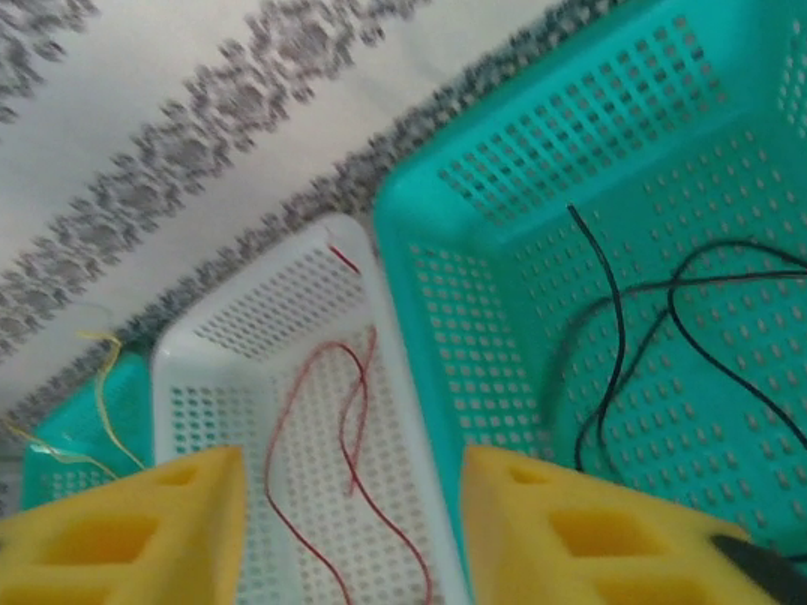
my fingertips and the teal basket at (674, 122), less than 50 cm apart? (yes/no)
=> Yes.
